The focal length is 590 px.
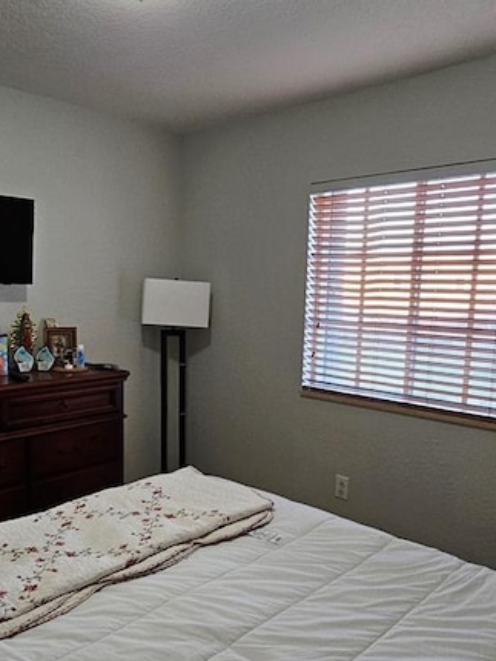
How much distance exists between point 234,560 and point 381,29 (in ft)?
6.70

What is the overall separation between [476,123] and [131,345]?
2283 mm

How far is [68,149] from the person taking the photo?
3.41 m

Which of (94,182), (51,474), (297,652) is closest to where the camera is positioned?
(297,652)

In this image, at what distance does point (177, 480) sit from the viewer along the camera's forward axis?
2.32 m

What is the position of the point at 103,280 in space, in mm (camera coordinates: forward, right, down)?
(3633, -899, -297)

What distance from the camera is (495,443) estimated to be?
2.72m

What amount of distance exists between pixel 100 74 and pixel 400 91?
1.44 metres

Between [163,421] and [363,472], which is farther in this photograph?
[163,421]

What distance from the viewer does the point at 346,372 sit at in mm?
3257

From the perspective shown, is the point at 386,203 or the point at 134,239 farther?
the point at 134,239

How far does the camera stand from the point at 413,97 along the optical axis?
2929 mm

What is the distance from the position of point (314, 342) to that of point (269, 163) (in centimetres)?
107

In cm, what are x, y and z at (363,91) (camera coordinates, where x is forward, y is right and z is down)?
(311, 56, -118)

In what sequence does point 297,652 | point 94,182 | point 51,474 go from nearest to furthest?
point 297,652, point 51,474, point 94,182

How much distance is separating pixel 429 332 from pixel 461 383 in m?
0.29

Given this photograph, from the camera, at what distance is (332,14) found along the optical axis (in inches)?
90.3

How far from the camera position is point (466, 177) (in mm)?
2798

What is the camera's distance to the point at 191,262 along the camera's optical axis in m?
3.99

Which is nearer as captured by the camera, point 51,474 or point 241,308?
point 51,474

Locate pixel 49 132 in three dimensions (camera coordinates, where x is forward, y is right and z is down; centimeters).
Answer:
(331, -111, -109)

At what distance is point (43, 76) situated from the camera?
2932 millimetres

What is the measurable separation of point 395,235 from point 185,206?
1.54m
